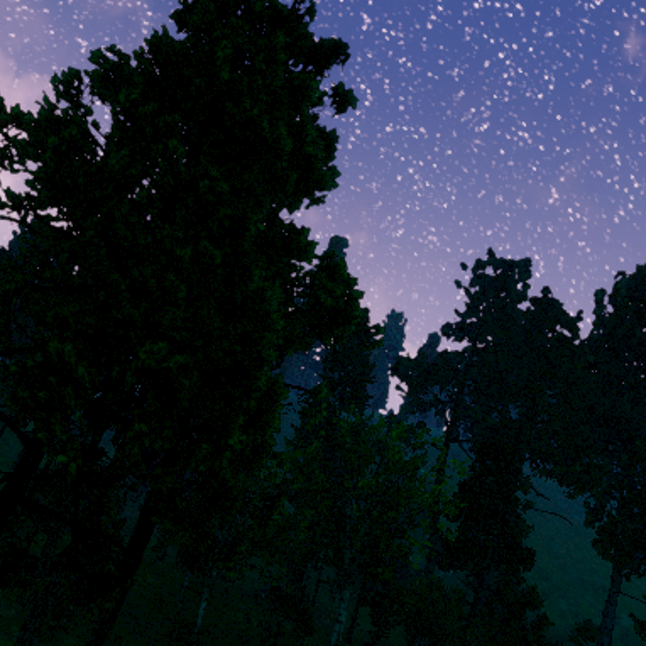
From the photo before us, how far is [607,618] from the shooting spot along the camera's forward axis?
2959 inches

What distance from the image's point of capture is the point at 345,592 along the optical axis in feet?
161

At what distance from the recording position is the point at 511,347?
272ft

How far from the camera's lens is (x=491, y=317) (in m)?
80.1

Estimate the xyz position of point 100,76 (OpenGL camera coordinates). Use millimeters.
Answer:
(-5901, 6581, -13173)

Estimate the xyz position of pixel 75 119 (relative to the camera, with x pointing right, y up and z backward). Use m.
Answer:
(-6.01, 5.00, -12.07)

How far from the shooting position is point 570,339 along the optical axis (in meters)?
76.9

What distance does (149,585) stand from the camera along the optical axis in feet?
186

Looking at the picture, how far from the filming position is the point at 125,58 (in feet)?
44.5

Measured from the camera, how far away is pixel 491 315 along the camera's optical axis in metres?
80.7

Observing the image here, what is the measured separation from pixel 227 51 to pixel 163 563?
218ft

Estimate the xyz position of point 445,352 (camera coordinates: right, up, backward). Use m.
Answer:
(17.18, -3.48, -81.77)

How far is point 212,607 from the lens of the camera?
2216 inches

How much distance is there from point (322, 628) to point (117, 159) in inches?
2571
